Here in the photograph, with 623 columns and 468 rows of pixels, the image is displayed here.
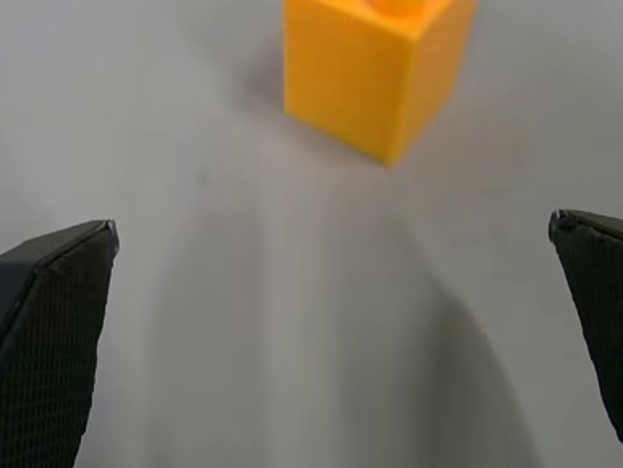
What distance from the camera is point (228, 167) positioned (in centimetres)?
15.2

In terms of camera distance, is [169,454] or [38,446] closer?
[38,446]

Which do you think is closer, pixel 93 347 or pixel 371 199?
pixel 93 347

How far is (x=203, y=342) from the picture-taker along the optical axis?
126 millimetres

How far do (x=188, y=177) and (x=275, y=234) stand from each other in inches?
1.03

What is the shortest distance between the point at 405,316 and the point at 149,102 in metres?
0.084

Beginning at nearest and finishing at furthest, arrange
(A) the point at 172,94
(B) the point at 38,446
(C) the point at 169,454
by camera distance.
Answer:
(B) the point at 38,446 → (C) the point at 169,454 → (A) the point at 172,94

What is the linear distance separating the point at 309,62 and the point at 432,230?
46 millimetres

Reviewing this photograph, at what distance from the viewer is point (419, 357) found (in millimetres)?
126

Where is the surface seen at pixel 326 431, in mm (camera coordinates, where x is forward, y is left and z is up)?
(118, -3, -36)

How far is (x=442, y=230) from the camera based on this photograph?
0.144 metres

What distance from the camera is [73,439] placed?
0.078 m

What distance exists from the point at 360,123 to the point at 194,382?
0.068m

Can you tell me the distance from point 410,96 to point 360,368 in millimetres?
57

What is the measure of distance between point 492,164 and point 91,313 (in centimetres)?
10.4

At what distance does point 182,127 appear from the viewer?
158 millimetres

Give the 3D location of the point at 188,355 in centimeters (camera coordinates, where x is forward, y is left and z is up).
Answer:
(12.4, 2.4, -2.3)

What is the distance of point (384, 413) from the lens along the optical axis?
0.120 metres

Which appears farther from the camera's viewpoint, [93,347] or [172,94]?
[172,94]

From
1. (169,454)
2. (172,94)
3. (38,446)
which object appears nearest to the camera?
(38,446)

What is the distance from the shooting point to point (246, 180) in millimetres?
150

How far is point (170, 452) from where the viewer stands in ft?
0.371

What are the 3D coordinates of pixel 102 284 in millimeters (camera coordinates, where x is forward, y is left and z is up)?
(92, 30, -7)
